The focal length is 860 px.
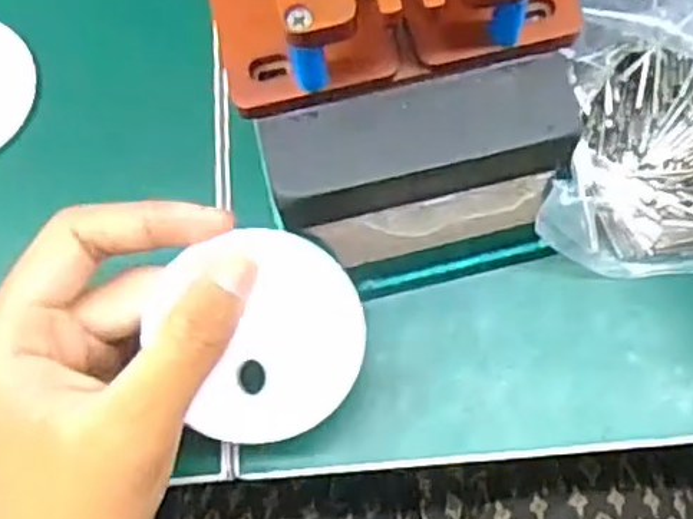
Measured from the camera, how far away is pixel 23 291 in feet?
0.79

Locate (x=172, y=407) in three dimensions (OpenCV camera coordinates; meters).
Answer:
(-0.047, 0.041, 0.240)

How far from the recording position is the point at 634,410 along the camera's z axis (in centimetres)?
29.6

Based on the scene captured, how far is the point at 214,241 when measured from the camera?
0.843 feet

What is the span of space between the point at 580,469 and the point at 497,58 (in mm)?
269

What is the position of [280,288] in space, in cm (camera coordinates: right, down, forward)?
(-1.9, 0.9, 25.8)

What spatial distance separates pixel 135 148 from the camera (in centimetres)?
36.3

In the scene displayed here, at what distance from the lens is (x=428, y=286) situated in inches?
12.12

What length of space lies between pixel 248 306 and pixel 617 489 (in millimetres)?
281

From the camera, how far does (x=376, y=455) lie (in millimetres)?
302

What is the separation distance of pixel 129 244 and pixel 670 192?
7.52 inches

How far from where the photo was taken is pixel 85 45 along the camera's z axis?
0.35 meters

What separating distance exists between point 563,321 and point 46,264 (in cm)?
17.4

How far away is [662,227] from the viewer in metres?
0.31

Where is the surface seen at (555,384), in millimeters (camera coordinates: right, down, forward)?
(74, 44, 302)

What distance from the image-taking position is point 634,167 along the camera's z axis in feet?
1.02
